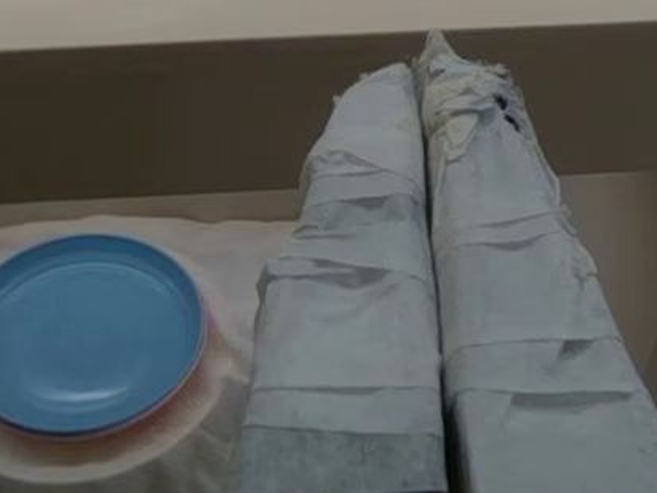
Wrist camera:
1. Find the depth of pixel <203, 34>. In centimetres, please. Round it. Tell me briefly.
In camera coordinates, pixel <203, 34> has a depth of 44 centimeters.
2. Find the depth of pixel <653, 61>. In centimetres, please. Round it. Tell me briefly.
In camera coordinates, pixel <653, 61> has a depth of 47 centimeters.
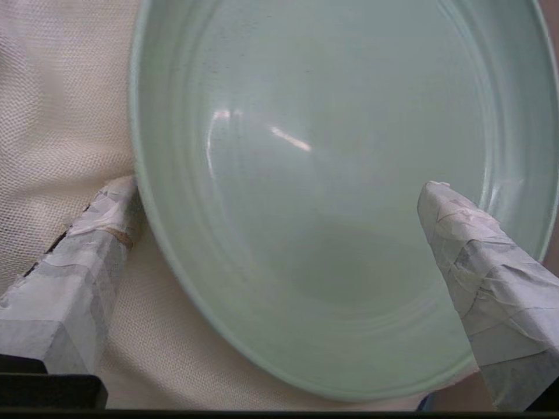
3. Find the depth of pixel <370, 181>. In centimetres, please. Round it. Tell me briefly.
In camera coordinates, pixel <370, 181> has a depth of 18 centimeters.
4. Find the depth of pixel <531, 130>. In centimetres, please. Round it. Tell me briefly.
In camera coordinates, pixel <531, 130> has a depth of 20 centimeters.
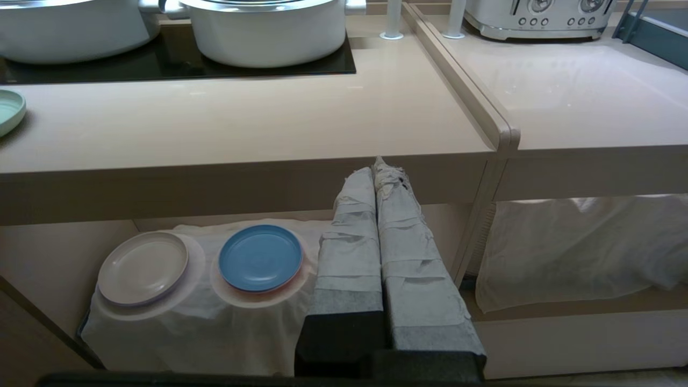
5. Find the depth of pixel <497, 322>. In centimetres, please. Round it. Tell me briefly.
In camera coordinates, pixel <497, 322> has a depth of 81 centimeters.
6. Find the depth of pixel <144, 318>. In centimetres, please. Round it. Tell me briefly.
In camera coordinates, pixel <144, 318> has a depth of 73 centimeters.
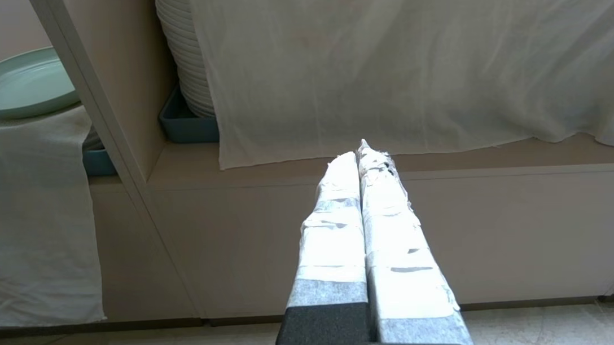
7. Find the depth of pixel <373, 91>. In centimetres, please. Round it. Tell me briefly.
In camera coordinates, pixel <373, 91> has a depth of 49 centimeters.
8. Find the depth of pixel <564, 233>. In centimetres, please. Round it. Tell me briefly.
In camera coordinates, pixel <564, 233> has a depth of 56 centimeters.
